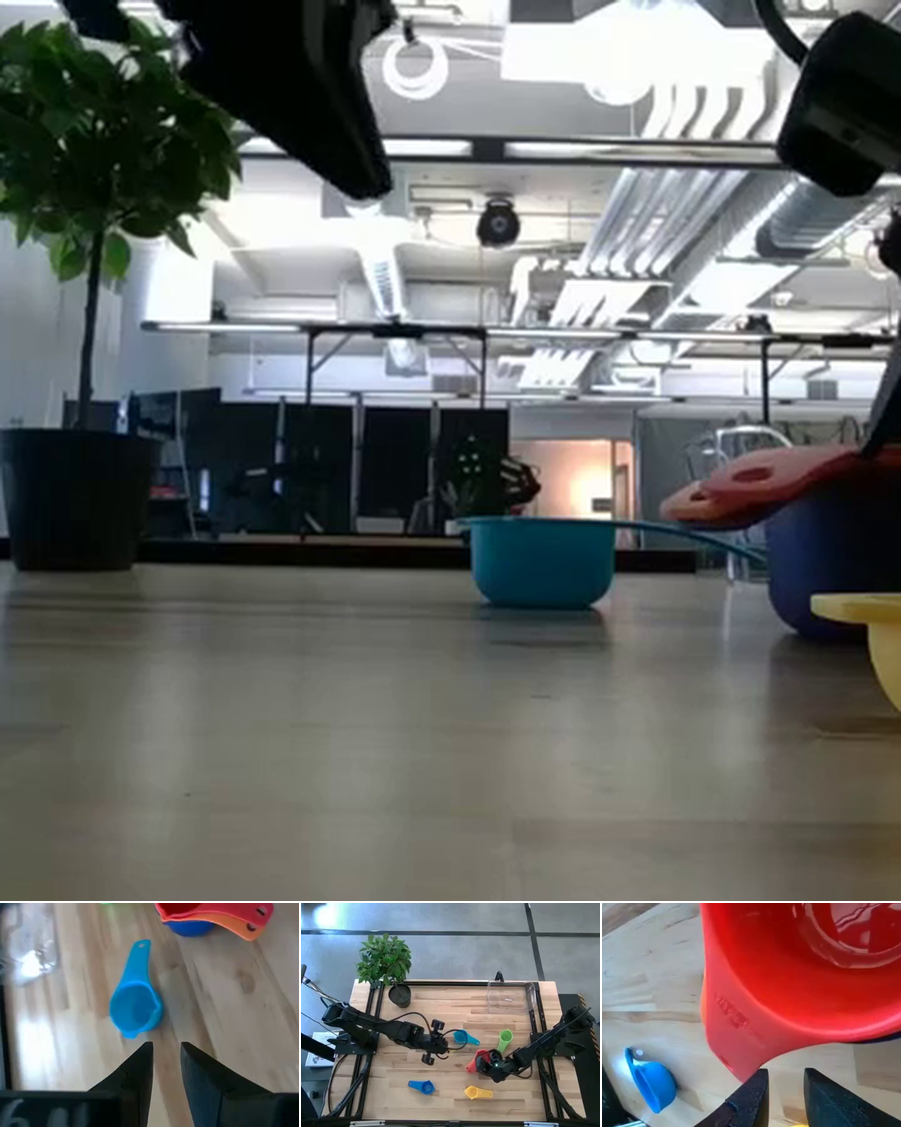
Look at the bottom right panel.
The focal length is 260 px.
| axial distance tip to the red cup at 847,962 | 15 millimeters. |
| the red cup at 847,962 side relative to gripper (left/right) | Right. |
